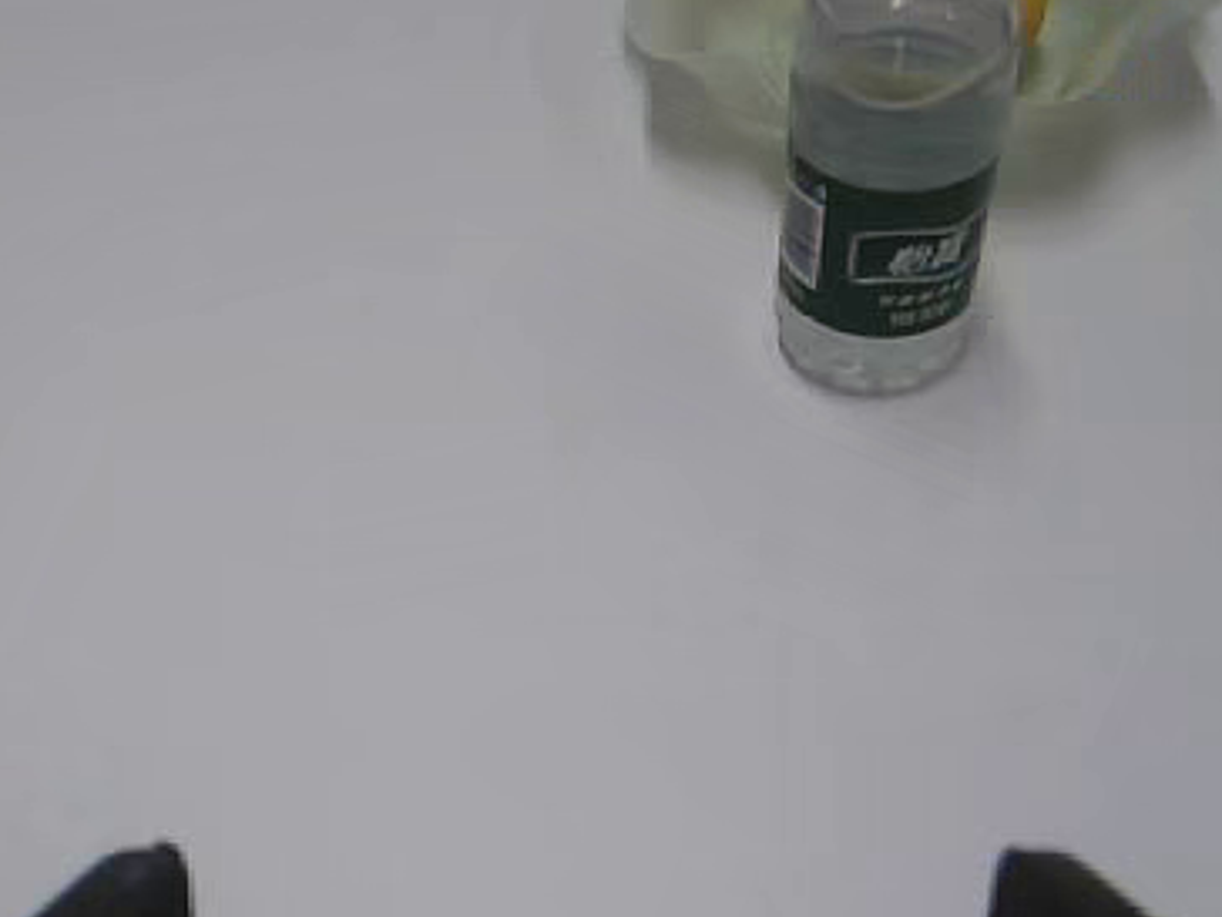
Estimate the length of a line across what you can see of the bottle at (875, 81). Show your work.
True size ≈ 5.8 cm
Endpoints: (790, 73), (1013, 96)
Size in pixels = √((1013 − 790)² + (96 − 73)²) = 224 px
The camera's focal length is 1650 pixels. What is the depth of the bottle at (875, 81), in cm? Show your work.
Distance = focal length × true size / size in pixels = 1650 × 5.8 / 224 = 42.7 cm
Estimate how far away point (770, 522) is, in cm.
46.4
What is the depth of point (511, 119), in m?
0.603
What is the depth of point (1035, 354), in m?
0.503
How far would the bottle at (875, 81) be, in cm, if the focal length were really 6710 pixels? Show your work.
Distance = focal length × true size / size in pixels = 6710 × 5.8 / 224 = 173.7 cm
